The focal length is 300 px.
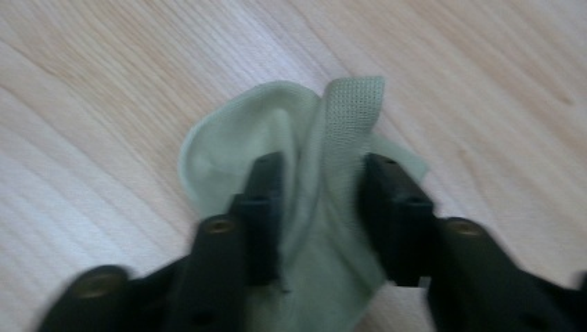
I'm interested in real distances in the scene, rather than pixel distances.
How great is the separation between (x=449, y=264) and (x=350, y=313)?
0.040m

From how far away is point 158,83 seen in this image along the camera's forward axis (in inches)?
4.49

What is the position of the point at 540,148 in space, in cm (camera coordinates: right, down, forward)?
(10.8, -0.7, 13.1)

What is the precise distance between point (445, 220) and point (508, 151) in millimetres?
83

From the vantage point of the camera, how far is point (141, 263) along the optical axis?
10.3cm

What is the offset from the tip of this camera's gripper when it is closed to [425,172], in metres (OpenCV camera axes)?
(0.045, -0.004, 0.009)

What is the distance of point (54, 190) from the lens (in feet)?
0.338

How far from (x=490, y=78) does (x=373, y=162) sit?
0.282ft

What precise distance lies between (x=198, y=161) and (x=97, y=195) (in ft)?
0.138

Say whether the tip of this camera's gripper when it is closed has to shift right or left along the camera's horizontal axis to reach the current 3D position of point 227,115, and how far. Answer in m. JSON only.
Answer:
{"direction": "left", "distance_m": 0.029}

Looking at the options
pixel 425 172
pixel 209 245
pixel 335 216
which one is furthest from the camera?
pixel 425 172

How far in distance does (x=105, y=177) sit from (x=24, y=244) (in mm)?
32

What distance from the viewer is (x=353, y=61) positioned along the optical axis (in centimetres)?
12.7

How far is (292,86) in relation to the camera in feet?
0.351

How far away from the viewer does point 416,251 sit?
74 millimetres

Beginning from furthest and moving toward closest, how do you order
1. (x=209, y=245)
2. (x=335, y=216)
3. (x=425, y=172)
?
1. (x=425, y=172)
2. (x=335, y=216)
3. (x=209, y=245)

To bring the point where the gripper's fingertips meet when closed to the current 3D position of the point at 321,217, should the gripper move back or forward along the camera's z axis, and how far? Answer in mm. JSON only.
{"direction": "back", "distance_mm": 18}

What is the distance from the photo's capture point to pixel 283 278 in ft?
0.291

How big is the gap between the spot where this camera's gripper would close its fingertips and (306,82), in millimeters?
42

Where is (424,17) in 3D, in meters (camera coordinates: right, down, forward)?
(0.059, -0.067, 0.135)

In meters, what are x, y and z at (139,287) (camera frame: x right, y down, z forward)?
(-0.031, 0.025, 0.061)

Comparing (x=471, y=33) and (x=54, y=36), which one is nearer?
(x=54, y=36)

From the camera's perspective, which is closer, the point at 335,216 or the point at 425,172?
the point at 335,216

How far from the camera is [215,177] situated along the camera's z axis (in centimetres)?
9.2

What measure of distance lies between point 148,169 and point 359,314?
0.282 ft

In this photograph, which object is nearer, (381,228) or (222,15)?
(381,228)

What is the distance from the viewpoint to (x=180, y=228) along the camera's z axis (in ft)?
0.348
